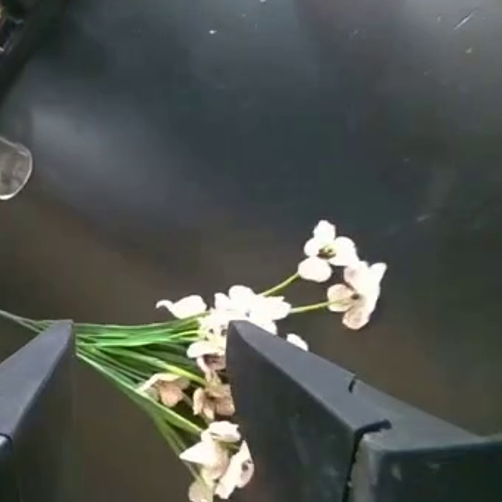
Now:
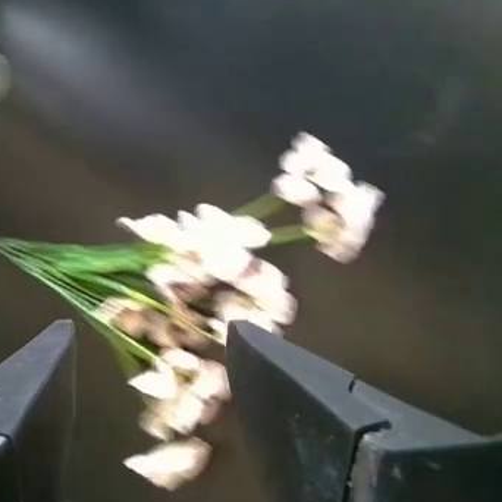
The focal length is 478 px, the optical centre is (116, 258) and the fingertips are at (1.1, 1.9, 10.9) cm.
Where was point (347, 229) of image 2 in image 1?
[357, 299]
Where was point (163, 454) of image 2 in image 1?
out of view
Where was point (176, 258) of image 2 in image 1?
[208, 334]
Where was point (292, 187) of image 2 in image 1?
[308, 264]
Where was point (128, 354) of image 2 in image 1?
[165, 423]
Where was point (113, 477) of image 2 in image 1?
out of view
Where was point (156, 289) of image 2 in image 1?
[191, 363]
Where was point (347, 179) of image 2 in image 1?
[355, 255]
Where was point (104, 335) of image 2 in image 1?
[141, 405]
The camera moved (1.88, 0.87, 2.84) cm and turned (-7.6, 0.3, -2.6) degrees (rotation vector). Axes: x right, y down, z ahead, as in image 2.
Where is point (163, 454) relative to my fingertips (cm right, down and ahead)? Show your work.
Match in image 1: out of view, so can't triangulate
Depth ≈ 24.3 cm
Right of the camera = (x - centre x) × depth / focal length = (163 - 116) × 24.3 / 478 = 2.4 cm
Down from the camera = (y - centre y) × depth / focal length = (454 - 258) × 24.3 / 478 = 10.0 cm
Offset = (right, down, depth) - fingertips = (2.4, 10.0, 24.3) - (1.1, 1.9, 10.9) = (1.3, 8.1, 13.4) cm
Between the fingers? no
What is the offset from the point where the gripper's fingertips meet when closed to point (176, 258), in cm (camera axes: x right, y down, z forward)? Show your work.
Match in image 1: (208, 334)
Lens distortion: small
Corrected for the turn = (208, 334) rotated by (7.6, -0.3, 2.6) degrees = (202, 274)
Shift in x = 202 - 176 = 26 px
Pixels from centre = 202 - 116 = 86 px
Depth = (focal length × move right - pixels from centre × move ahead) / shift = (478 × 1.88 - 86 × 2.84) / 26 = (898.64 - 244.24) / 26 = 654.4 / 26 = 25.2 cm
Right of the camera = (x - centre x) × depth / focal length = (176 - 116) × 25.2 / 478 = 3.2 cm
Down from the camera = (y - centre y) × depth / focal length = (258 - 258) × 25.2 / 478 = 0.0 cm
Offset = (right, down, depth) - fingertips = (3.2, 0.0, 25.2) - (1.1, 1.9, 10.9) = (2.1, -1.9, 14.3) cm
Between the fingers? no
